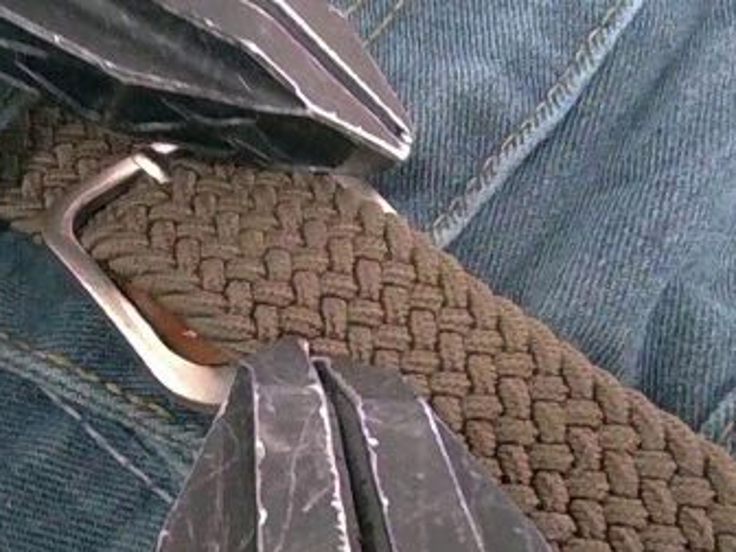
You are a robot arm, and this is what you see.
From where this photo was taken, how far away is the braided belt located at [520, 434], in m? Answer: About 0.106 meters
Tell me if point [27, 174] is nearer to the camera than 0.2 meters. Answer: Yes
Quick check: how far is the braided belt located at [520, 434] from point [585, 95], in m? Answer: About 0.069 meters
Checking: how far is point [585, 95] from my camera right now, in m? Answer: About 0.149 meters
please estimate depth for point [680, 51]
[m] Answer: About 0.159 meters
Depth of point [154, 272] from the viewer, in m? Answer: About 0.115 meters
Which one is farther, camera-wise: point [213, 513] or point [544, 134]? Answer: Point [544, 134]
